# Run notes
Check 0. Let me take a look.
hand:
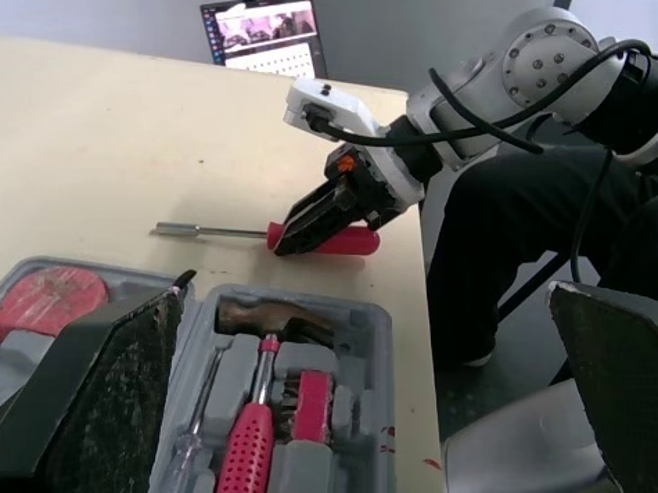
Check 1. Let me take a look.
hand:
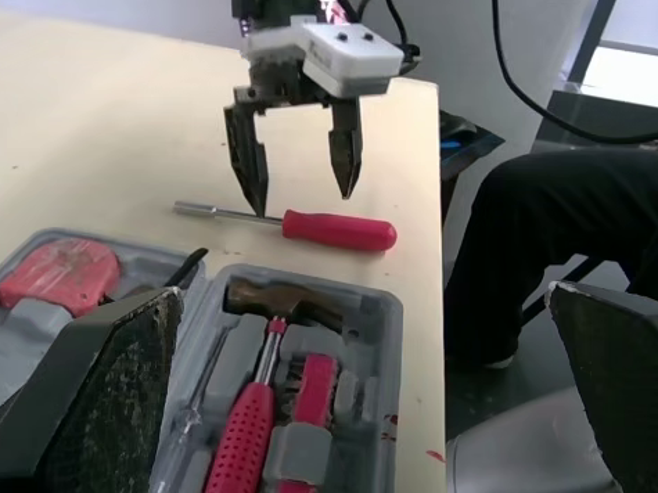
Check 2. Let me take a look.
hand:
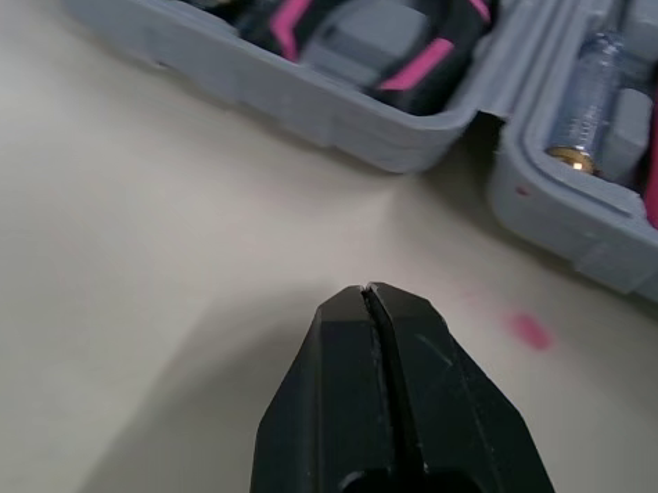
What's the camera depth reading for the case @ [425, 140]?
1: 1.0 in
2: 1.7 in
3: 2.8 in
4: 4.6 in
4
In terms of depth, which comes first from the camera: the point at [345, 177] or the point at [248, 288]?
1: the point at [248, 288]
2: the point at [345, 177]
1
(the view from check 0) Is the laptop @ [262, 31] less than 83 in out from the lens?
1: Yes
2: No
1
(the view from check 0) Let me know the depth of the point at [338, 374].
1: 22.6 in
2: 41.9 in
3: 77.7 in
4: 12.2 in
4
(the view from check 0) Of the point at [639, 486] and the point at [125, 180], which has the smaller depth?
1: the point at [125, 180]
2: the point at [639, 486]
2
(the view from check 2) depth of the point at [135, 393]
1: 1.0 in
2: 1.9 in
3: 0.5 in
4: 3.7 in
4
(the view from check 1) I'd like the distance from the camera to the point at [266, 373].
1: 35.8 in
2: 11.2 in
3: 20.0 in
2
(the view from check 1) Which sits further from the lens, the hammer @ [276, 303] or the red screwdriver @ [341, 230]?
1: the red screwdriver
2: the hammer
1
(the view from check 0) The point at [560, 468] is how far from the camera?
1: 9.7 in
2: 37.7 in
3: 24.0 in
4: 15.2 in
4
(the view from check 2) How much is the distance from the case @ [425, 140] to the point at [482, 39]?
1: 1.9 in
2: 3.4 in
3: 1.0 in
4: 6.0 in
1
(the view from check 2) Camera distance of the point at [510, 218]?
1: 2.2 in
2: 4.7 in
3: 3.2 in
2
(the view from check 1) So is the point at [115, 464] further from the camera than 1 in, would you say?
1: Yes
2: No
1
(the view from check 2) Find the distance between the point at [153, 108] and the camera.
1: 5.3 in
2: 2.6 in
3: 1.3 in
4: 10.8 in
1
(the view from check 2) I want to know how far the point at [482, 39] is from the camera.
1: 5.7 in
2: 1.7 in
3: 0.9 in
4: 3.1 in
1
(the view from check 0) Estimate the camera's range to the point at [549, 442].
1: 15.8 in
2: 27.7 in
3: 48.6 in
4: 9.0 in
1
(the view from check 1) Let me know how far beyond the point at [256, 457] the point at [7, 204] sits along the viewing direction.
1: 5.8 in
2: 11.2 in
1
